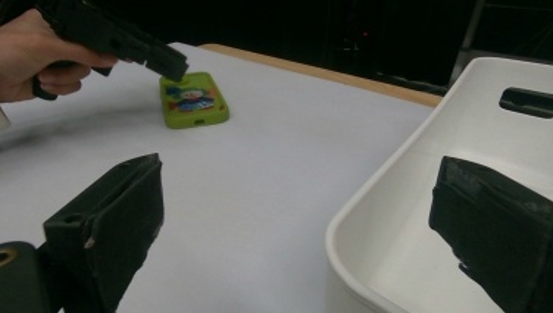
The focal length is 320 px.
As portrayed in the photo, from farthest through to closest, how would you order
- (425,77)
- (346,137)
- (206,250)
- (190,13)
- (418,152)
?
(425,77) > (190,13) > (346,137) > (206,250) > (418,152)

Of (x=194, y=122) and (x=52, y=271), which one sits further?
(x=194, y=122)

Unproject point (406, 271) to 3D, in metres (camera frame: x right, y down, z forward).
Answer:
(0.082, 0.073, 0.206)

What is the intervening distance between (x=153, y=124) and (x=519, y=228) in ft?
1.190

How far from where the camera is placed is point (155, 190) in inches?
3.34

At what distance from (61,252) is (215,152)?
0.265m

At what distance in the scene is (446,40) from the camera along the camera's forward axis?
191.9cm

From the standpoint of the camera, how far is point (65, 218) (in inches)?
2.35

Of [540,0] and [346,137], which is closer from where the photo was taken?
[346,137]

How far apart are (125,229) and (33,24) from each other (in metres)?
0.308

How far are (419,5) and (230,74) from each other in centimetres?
179.7

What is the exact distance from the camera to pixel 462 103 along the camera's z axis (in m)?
0.267

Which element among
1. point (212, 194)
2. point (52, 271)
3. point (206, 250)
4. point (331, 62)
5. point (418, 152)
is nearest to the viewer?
point (52, 271)

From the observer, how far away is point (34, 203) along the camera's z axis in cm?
25.5

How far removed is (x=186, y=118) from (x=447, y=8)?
199.0cm

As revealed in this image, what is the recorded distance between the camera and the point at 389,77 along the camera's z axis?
216.2 cm

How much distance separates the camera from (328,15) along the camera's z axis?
144.2cm

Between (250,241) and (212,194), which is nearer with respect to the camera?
(250,241)

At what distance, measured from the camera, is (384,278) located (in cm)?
20.0

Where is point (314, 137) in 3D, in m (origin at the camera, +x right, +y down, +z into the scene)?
(0.040, -0.021, 0.349)

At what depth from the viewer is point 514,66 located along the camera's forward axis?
26.4 centimetres

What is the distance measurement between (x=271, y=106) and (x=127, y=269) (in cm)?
35.2

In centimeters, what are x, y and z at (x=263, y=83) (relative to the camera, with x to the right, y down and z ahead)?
(-1.9, -11.1, 47.9)
